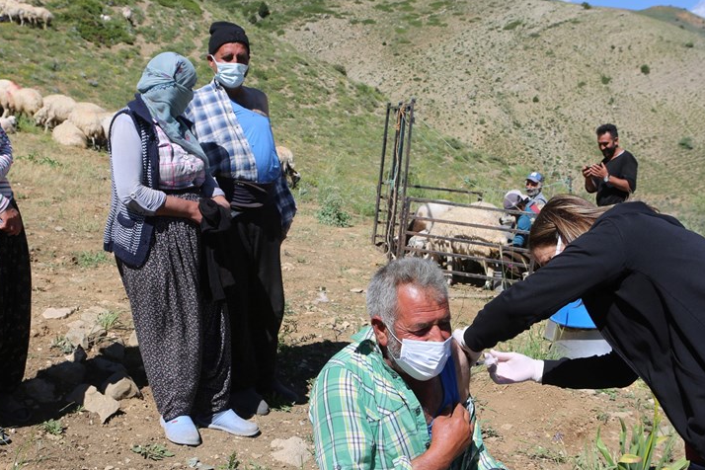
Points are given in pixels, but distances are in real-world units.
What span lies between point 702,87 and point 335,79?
26.2 m

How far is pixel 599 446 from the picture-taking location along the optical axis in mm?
3149

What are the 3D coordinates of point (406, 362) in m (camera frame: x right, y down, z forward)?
(0.15, 0.35, 1.86)

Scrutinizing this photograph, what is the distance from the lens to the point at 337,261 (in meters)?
7.33

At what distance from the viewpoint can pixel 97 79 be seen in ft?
62.4

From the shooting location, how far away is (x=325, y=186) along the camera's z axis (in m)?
12.8

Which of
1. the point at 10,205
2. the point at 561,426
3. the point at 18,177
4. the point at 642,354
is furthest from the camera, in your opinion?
the point at 18,177

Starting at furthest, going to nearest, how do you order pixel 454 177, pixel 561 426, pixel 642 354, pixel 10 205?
pixel 454 177
pixel 561 426
pixel 10 205
pixel 642 354

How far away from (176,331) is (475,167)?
19.3m

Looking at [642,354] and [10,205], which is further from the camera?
[10,205]

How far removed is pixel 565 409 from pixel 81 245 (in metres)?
4.53

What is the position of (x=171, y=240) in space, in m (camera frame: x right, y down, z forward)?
(-0.83, 0.03, 3.13)

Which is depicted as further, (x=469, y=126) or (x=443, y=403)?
(x=469, y=126)

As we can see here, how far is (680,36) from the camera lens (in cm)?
4579

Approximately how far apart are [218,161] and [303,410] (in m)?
1.46

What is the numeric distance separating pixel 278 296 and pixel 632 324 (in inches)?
84.9

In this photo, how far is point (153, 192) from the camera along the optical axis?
9.83 feet

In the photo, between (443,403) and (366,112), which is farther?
(366,112)

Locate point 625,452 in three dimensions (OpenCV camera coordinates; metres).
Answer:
(1.39, 1.11, 3.40)

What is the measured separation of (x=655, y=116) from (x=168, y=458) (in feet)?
132

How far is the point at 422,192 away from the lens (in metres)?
16.1

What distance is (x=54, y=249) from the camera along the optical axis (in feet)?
19.9

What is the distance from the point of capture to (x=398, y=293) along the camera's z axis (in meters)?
1.89
